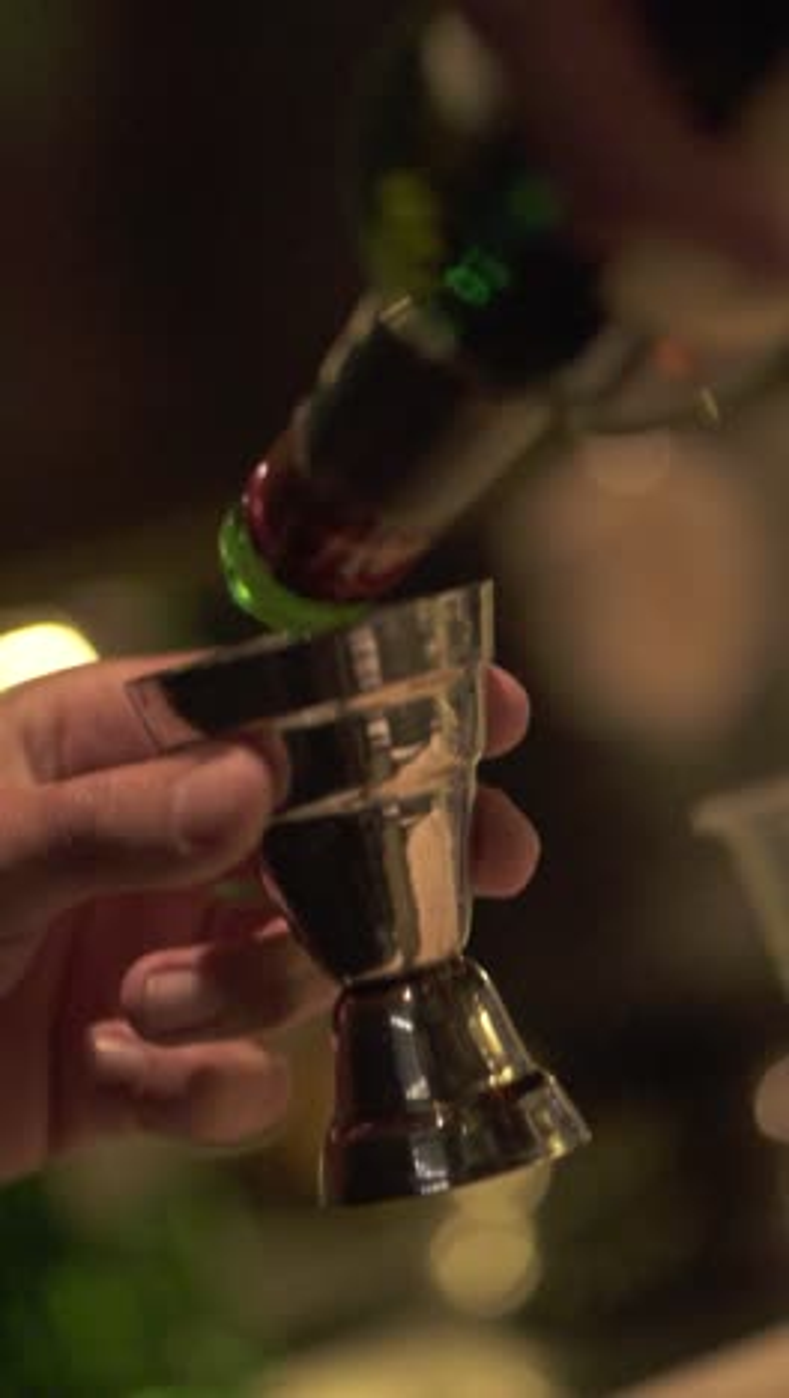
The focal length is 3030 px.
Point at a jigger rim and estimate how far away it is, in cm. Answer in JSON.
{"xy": [318, 667], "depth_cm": 39.2}
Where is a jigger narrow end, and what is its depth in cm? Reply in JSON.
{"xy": [437, 1091], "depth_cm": 41.4}
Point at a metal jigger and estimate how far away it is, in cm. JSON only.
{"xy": [384, 885], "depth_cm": 41.1}
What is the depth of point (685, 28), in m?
0.322
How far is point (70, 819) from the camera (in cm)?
43.0
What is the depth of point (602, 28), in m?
0.322
